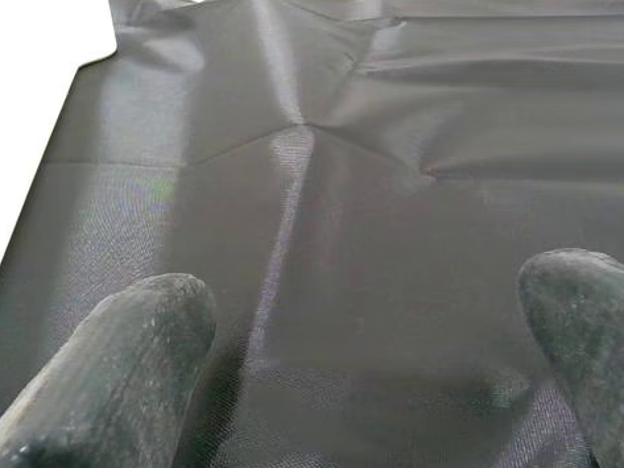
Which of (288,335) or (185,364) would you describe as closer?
(185,364)

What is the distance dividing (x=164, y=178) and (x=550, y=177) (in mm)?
126

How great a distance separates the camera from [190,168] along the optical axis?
0.180 meters

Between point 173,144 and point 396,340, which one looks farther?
point 173,144

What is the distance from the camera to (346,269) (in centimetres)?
14.4

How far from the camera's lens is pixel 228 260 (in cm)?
14.7

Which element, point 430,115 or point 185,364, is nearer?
point 185,364

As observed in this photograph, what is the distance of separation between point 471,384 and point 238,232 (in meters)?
0.076

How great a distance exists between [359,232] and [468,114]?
0.086 meters

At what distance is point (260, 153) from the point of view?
0.609 ft

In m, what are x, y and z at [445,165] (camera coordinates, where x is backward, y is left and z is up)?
(-0.182, -0.046, 0.023)

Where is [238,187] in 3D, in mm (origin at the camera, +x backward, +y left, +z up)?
(-172, 23, 15)

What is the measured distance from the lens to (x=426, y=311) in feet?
0.432

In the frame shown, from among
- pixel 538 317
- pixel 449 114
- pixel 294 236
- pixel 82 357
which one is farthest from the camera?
pixel 449 114

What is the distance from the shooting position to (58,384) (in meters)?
0.062

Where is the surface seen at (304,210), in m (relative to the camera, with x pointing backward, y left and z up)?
(-0.162, 0.002, 0.007)

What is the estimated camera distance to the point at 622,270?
0.078 metres

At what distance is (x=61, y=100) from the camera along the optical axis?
201 mm

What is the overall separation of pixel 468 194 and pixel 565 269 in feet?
0.277

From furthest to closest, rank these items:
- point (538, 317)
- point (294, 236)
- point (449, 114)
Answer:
point (449, 114), point (294, 236), point (538, 317)

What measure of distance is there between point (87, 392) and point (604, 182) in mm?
163

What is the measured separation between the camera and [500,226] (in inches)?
6.12

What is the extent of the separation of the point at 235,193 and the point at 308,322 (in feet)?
0.188
